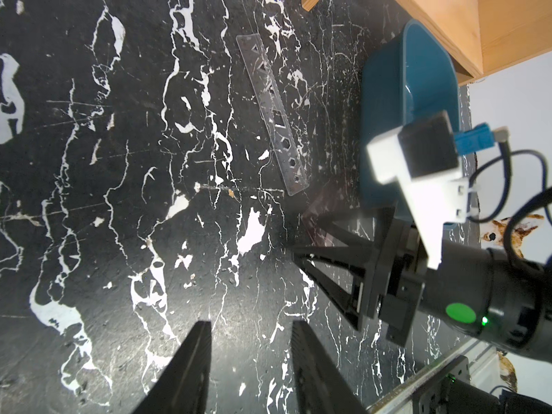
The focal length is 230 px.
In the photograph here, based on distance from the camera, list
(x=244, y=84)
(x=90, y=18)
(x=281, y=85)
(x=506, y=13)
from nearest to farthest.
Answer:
(x=90, y=18), (x=244, y=84), (x=281, y=85), (x=506, y=13)

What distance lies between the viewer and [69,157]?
139mm

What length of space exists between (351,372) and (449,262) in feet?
0.623

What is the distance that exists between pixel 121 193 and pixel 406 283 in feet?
0.708

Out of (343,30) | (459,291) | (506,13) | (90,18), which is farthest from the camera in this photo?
(506,13)

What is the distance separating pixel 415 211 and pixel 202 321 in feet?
0.501

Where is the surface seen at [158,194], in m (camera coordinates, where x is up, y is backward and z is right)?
(0.010, -0.172, -0.092)

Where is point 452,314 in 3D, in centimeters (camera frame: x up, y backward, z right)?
(-7.6, -19.1, 13.2)

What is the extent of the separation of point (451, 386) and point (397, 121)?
1.432 feet

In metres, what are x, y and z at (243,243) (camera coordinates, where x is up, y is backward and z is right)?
(-0.032, -0.215, -0.032)

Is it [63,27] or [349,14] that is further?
[349,14]

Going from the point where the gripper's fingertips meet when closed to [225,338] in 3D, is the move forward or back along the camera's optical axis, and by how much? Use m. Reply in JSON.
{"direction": "forward", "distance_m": 0.105}

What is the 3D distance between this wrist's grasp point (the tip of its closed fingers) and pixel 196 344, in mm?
27

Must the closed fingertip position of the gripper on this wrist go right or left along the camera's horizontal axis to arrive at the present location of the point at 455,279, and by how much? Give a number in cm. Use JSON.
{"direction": "right", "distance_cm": 14.2}

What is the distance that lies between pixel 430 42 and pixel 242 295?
1.301ft

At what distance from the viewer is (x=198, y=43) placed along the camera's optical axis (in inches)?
7.76

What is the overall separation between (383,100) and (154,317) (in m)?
0.328

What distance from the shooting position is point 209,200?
197mm

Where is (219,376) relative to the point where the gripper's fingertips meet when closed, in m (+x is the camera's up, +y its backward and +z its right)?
(-0.087, -0.100, -0.039)

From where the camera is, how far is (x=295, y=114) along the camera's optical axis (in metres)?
0.263

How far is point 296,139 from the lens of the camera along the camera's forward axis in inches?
10.37

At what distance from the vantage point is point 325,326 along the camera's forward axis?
0.276m

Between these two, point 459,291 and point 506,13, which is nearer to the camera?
point 459,291

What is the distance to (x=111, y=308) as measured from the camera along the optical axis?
0.493ft

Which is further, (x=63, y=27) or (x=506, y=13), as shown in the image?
(x=506, y=13)

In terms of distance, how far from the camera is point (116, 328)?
152 millimetres

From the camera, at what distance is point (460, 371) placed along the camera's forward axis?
47.4 centimetres
